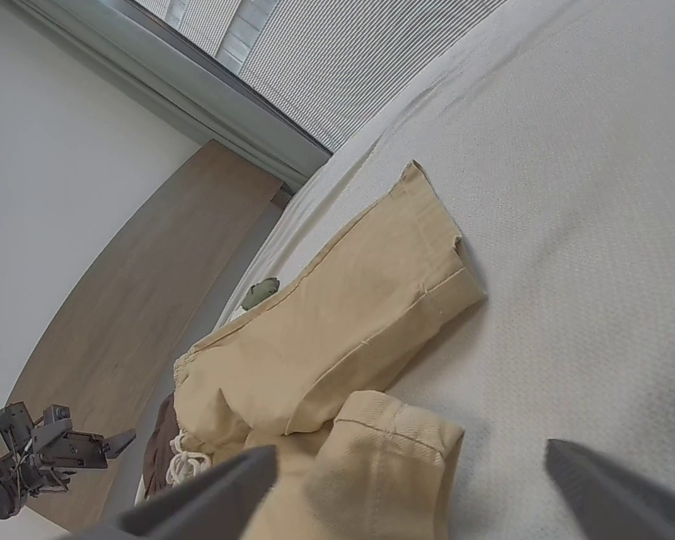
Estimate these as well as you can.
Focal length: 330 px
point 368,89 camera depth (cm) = 115.3
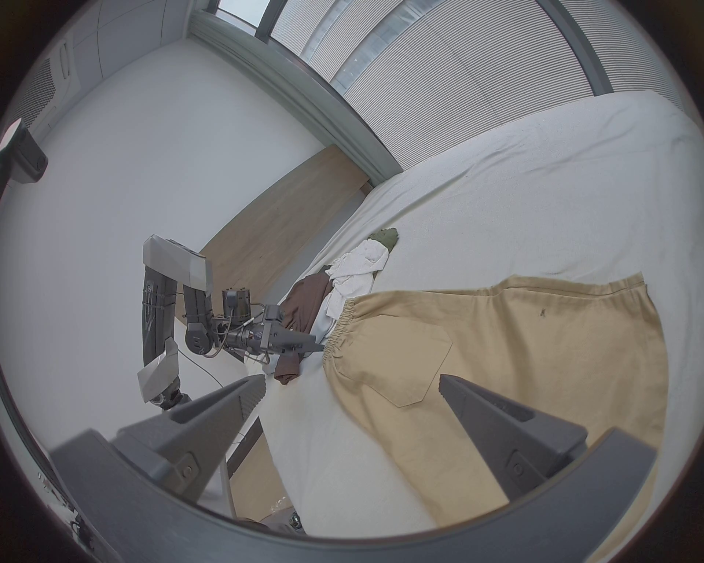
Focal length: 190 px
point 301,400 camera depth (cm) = 34.7
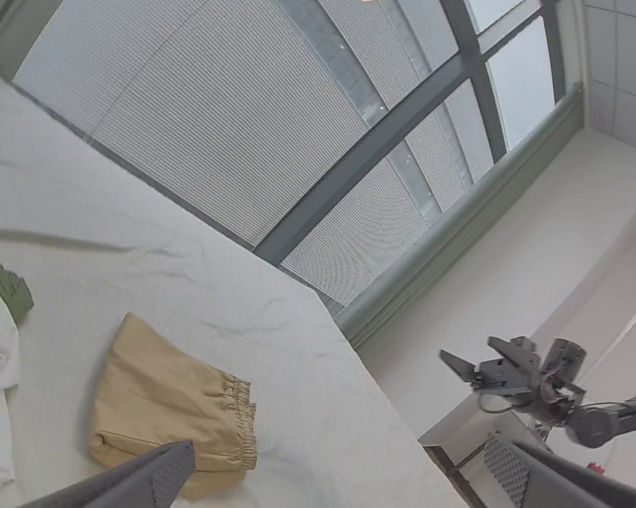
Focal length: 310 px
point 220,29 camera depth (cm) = 102.6
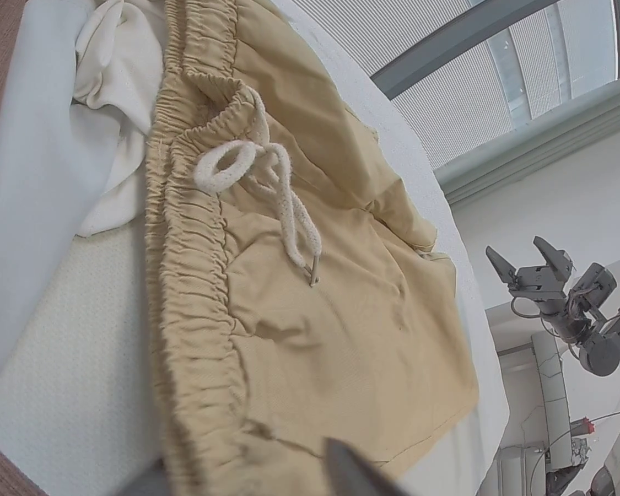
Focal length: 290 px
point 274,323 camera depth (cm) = 12.7
